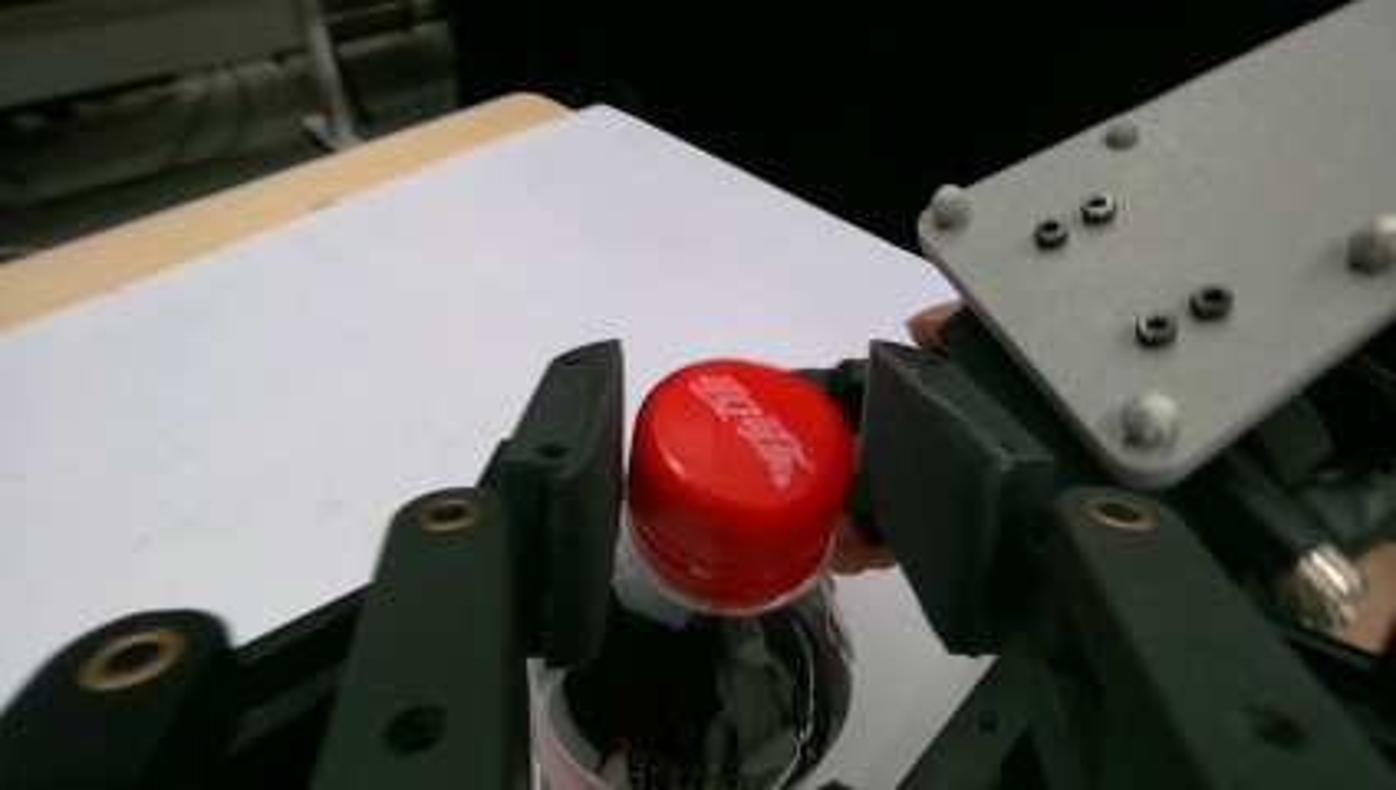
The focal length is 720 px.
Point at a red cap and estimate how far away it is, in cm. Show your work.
Location: (739, 449)
Edge pixels: (705, 598), (763, 365)
Span in the image = √((763 - 705)² + (598 - 365)²) = 240 px
Real span ≈ 3.3 cm
Distance from the camera = focal length × real span / span in the image = 720 × 3.3 / 240 = 9.9 cm
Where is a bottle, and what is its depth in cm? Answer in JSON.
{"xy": [706, 706], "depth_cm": 10.5}
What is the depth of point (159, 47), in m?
1.32
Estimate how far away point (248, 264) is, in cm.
42.6
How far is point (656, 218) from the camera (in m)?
0.51
